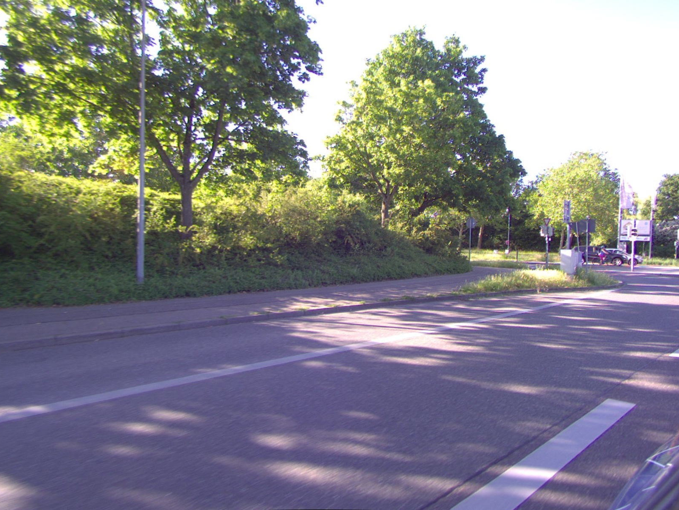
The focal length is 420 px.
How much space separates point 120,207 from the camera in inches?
553

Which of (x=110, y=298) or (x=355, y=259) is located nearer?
(x=110, y=298)

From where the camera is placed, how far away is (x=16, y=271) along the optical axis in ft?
31.7

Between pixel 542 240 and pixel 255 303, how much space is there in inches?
3069

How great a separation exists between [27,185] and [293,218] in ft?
28.9

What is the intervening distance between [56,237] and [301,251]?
7.93m

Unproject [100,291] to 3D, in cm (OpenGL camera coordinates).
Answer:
(-571, -84, -983)

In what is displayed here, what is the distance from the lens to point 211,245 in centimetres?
1337

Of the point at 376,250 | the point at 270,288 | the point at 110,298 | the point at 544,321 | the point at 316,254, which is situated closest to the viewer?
the point at 544,321

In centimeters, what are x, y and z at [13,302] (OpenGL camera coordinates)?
(-719, -101, -900)

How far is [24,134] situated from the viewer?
11507 mm

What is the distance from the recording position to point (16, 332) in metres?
6.73

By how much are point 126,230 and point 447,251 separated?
1518 cm

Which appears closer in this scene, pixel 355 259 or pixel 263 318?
pixel 263 318

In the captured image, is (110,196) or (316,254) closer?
(110,196)

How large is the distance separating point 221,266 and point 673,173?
286 feet

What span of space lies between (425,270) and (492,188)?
12.7m

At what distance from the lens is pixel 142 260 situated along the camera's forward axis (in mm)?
10571

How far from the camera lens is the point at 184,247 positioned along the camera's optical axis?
11976 millimetres

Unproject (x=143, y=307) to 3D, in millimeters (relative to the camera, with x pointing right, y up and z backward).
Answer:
(-4379, -1119, -9225)

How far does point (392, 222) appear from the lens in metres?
22.5

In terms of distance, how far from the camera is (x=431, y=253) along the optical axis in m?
21.6

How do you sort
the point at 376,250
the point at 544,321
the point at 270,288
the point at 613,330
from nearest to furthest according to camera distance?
the point at 613,330
the point at 544,321
the point at 270,288
the point at 376,250
